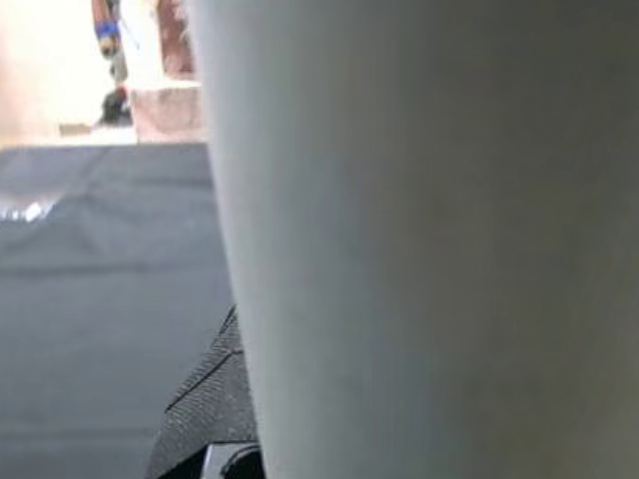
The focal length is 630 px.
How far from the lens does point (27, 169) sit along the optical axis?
0.84 m

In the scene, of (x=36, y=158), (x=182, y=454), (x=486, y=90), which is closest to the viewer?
(x=486, y=90)

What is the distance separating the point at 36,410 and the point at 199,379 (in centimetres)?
35.9

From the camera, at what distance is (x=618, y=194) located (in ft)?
0.13

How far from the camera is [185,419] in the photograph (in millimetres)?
71

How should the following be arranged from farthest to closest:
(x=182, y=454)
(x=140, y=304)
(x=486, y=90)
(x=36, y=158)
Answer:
(x=36, y=158) > (x=140, y=304) > (x=182, y=454) > (x=486, y=90)

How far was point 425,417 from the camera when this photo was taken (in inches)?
1.98

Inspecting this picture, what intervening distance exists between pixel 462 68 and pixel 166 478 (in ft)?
0.17

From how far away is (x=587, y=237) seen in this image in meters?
0.04

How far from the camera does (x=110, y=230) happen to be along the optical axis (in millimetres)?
644

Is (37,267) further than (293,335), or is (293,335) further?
(37,267)

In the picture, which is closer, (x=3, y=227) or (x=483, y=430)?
(x=483, y=430)

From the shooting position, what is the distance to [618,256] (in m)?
0.04

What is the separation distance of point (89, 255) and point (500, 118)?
59.6cm

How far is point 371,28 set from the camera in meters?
0.04

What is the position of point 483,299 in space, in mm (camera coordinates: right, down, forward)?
(12, 4, 44)

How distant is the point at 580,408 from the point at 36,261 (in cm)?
60.0

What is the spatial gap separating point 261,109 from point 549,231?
0.074 ft

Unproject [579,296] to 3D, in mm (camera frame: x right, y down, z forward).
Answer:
(18, 4, 43)

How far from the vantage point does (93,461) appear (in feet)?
1.14

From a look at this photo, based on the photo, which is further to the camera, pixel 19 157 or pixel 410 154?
pixel 19 157

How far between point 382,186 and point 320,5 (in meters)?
0.01

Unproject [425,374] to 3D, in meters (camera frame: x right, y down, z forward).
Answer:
(0.008, 0.011, 0.049)
